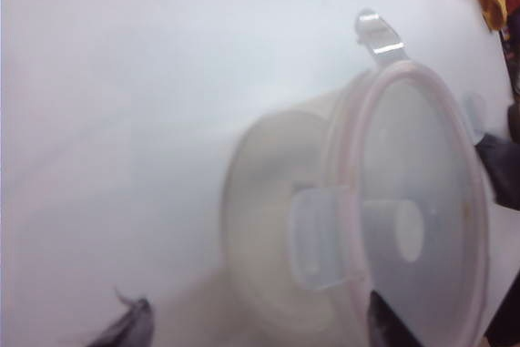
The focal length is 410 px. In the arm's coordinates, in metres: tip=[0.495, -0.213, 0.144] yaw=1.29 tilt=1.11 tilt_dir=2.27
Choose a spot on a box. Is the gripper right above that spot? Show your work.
Box: at (265, 217)
Where the gripper would land: (81, 296)
Error right in the image: about 0.093 m
Error up in the image: about 0.042 m
Image right, in the arm's axes = (cos(yaw), sin(yaw)) = (cos(1.29), sin(1.29)) = (0.277, 0.961)
Image up, in the arm's axes = (-sin(yaw), cos(yaw)) = (-0.961, 0.277)
Move = error right * image right + error up * image up = 0.093 * (0.277, 0.961) + 0.042 * (-0.961, 0.277) = (-0.015, 0.101) m
Goal = tip + move = (0.495, -0.213) + (-0.015, 0.101) = (0.480, -0.112) m
Length of the move = sqrt((-0.015)^2 + 0.101^2) = 0.102 m
Lined up (within 0.02 m)? 0.102 >= 0.02, so no
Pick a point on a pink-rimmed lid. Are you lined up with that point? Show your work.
Pink-rimmed lid: at (410, 209)
Where the gripper would land: (81, 296)
Error right in the image: about 0.134 m
Error up in the image: about 0.046 m
Image right, in the arm's axes = (cos(yaw), sin(yaw)) = (cos(1.29), sin(1.29)) = (0.277, 0.961)
Image up, in the arm's axes = (-sin(yaw), cos(yaw)) = (-0.961, 0.277)
Move = error right * image right + error up * image up = 0.134 * (0.277, 0.961) + 0.046 * (-0.961, 0.277) = (-0.007, 0.142) m
Goal = tip + move = (0.495, -0.213) + (-0.007, 0.142) = (0.488, -0.071) m
Length of the move = sqrt((-0.007)^2 + 0.142^2) = 0.142 m
Lined up (within 0.02 m)? 0.142 >= 0.02, so no
